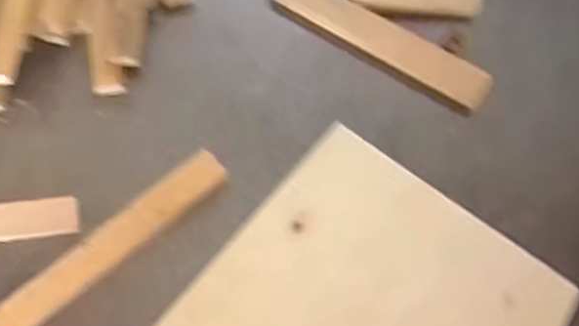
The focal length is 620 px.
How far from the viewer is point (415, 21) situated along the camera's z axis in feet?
2.516

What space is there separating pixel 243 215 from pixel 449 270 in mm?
202

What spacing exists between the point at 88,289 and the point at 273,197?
199 millimetres

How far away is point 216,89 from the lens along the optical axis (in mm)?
685

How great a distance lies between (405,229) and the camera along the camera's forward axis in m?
0.603

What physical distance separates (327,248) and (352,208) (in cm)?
4.9

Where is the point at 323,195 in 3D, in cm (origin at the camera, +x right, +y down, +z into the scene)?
(3.3, 3.2, 61.0)

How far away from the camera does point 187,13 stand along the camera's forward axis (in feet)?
2.333

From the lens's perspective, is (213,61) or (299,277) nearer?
(299,277)

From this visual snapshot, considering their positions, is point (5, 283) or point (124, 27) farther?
point (124, 27)

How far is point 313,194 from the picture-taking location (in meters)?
0.612

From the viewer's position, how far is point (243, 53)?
0.695m

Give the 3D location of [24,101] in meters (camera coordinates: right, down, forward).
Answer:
(-0.290, -0.068, 0.659)

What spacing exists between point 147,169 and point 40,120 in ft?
0.428

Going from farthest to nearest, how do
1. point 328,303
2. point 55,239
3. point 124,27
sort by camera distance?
point 124,27 > point 55,239 > point 328,303

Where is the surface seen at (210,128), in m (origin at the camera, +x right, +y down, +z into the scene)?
(-0.087, -0.038, 0.676)

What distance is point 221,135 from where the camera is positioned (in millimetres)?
672

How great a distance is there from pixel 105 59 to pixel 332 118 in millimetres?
260

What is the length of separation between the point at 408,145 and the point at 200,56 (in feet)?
0.823

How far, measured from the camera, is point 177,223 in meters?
0.603

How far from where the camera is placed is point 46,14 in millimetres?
663

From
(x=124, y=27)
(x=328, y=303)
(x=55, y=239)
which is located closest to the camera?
(x=328, y=303)

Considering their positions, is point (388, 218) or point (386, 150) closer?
point (388, 218)
